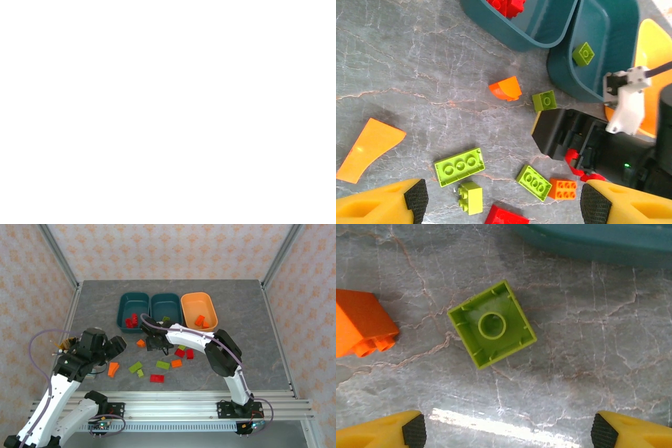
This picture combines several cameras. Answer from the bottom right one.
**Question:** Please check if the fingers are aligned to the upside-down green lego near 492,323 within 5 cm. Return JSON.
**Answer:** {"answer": true}

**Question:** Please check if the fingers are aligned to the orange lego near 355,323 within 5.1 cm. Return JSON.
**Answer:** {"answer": false}

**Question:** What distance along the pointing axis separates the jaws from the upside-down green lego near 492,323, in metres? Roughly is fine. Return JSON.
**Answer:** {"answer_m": 0.03}

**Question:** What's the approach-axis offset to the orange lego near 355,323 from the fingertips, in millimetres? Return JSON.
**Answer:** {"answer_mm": 26}

